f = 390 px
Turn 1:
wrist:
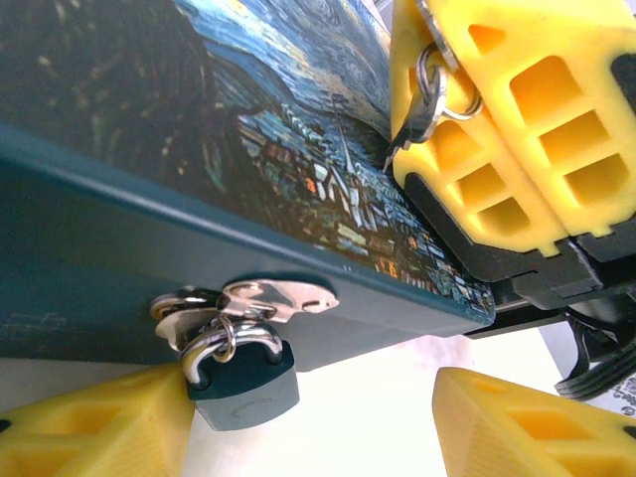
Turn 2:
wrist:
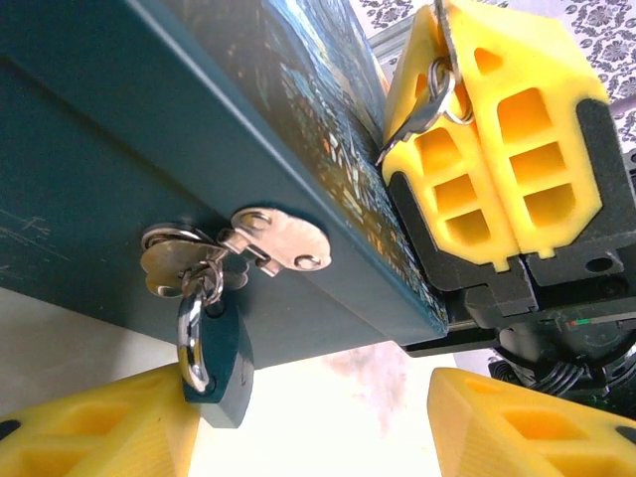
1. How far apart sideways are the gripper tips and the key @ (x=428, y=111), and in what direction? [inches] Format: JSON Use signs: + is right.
{"right_in": 1.0}
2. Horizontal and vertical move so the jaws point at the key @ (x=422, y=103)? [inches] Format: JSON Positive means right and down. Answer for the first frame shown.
{"right_in": 0.8, "down_in": -2.5}
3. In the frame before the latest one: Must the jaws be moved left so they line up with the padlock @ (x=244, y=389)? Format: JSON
{"result": true}
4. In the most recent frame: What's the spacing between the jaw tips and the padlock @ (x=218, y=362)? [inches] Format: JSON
{"result_in": 1.0}
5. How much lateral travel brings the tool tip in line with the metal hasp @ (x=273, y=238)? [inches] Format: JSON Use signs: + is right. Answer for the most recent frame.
{"right_in": -0.3}
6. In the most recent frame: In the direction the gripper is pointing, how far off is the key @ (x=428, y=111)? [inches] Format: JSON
{"result_in": 0.8}
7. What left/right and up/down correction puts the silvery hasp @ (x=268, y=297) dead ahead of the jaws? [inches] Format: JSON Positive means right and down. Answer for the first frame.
{"right_in": -0.3, "down_in": -1.4}
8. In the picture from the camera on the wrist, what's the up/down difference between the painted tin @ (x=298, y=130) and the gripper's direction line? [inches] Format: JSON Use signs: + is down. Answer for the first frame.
{"down_in": -2.3}
